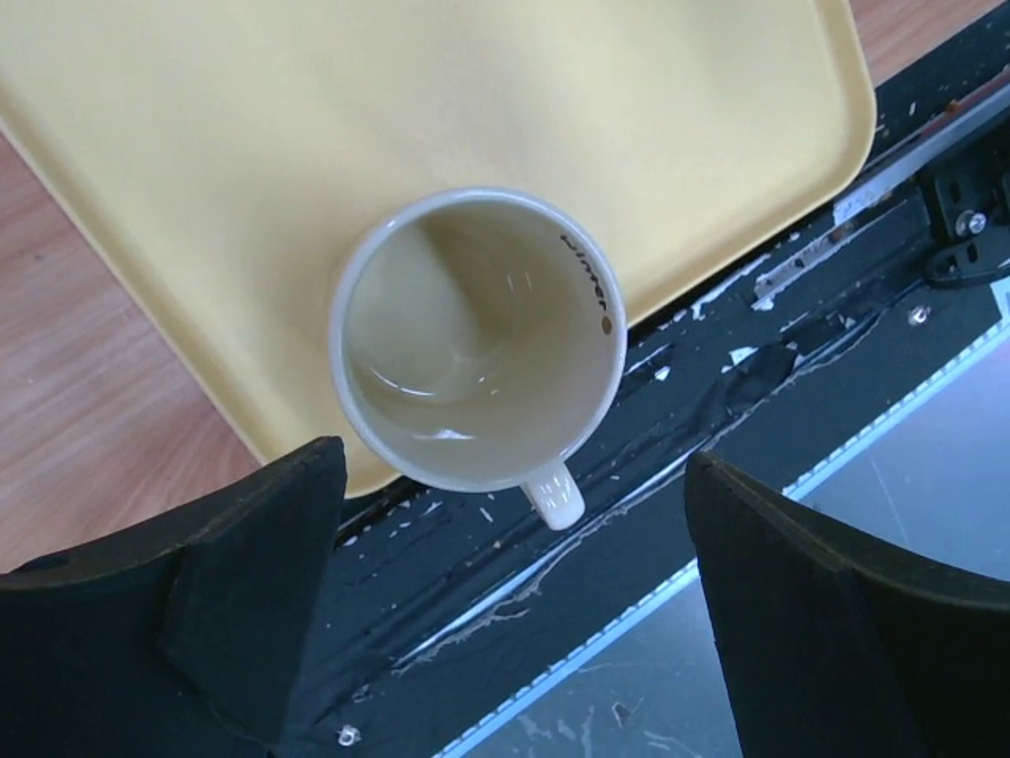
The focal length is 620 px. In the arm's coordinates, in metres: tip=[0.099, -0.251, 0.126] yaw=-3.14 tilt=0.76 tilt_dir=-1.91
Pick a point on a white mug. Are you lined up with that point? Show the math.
White mug: pixel (478, 327)
Spot straight below the gripper: (435, 386)
Offset right in the image ≈ 0.017 m
Offset up in the image ≈ 0.024 m
Image right, in the arm's axes = (cos(yaw), sin(yaw)) = (cos(-3.14), sin(-3.14)) = (-1.000, -0.002)
Image up, in the arm's axes = (-sin(yaw), cos(yaw)) = (0.002, -1.000)
Move = offset right * image right + offset up * image up = 0.017 * (-1.000, -0.002) + 0.024 * (0.002, -1.000) = (-0.017, -0.024) m
Target = tip + move = (0.099, -0.251) + (-0.017, -0.024) = (0.082, -0.275) m
Length of the move = sqrt((-0.017)^2 + (-0.024)^2) = 0.029 m
Lined up (within 0.02 m)? 0.029 >= 0.02, so no
